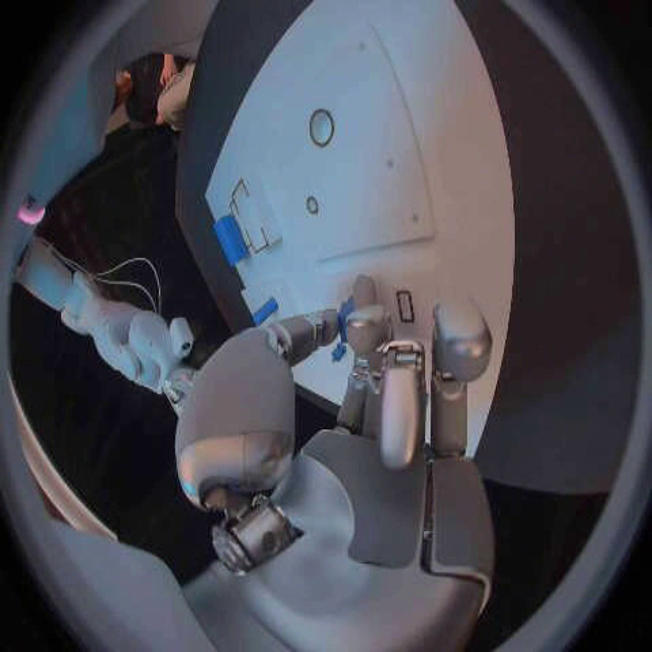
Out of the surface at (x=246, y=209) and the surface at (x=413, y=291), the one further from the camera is the surface at (x=246, y=209).
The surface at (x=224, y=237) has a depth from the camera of 23.4 cm.
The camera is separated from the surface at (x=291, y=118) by 11.2 cm.
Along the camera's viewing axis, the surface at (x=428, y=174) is 8.5 cm out.
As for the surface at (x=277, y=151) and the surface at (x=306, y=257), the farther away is the surface at (x=306, y=257).
